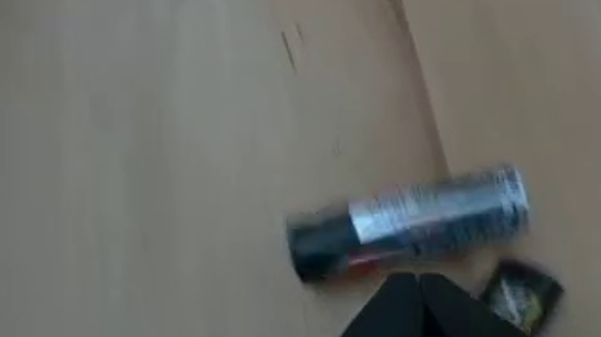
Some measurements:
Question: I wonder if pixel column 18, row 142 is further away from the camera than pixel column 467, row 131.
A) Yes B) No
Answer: A) Yes

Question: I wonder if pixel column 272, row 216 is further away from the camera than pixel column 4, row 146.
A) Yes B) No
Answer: B) No

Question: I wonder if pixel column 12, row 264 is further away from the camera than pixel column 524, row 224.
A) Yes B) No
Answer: A) Yes

